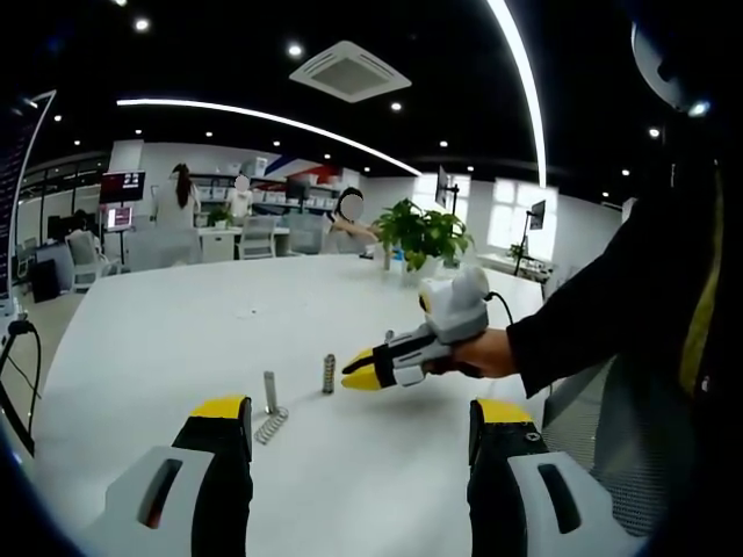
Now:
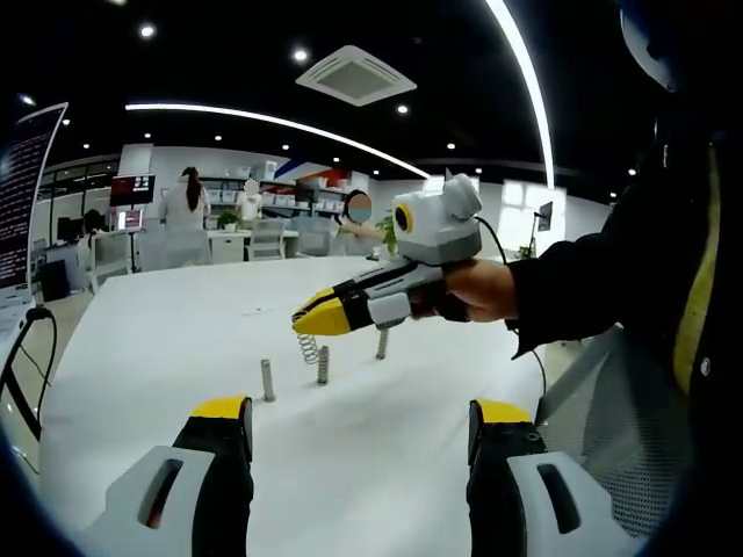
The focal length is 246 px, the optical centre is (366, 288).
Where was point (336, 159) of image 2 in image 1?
[327, 156]
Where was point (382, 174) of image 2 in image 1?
[373, 171]
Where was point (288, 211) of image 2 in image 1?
[278, 208]
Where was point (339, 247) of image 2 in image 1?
[331, 245]
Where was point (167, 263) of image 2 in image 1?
[158, 263]
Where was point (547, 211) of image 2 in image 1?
[539, 210]
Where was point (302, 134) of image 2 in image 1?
[294, 130]
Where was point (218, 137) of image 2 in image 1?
[209, 133]
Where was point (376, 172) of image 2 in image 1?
[367, 169]
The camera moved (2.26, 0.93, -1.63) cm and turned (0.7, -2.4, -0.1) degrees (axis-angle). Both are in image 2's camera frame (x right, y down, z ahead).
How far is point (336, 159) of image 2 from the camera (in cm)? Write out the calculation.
In image 1: (327, 156)
Lens distortion: too large to triangulate
Depth: about 605.8 cm
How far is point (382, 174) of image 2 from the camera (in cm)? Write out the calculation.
In image 1: (373, 171)
Lens distortion: too large to triangulate
Depth: about 635.1 cm
